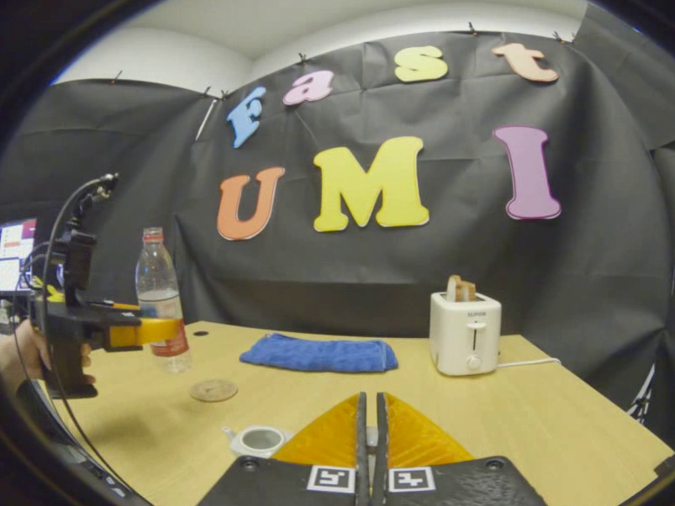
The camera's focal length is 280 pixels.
Input: Straight-line distance, the coaster seen at <213, 390> to the cloth seen at <320, 354>? Measure in cm. Number only.
Output: 26.6
Input: How long would a straight line from the table seen at <575, 425> to the toaster seen at <465, 333> be? Measure in cm. Number only.
Output: 28.7
Input: Find how much deeper the cloth seen at <320, 354> is than the teapot seen at <259, 440> in this image. Measure in cm. Number only.
Output: 38.5
Input: For the table seen at <575, 425> and the toaster seen at <465, 333>, which is farther from the camera?
Output: toaster
Input: Find the distance between the coaster seen at <213, 390> and the camera. Measure in cm. Number only.
Output: 41.6
Input: What's the distance to point <366, 90> from the camera position? Measure in cm. Number only.
Output: 91.9
Input: Give me the range from the camera to point <234, 131>. Measure in cm. Number only.
Output: 129.3
Input: Distance between point <374, 327> and the teapot seen at <259, 440> please
Measure in cm. Number only.
Output: 65.8
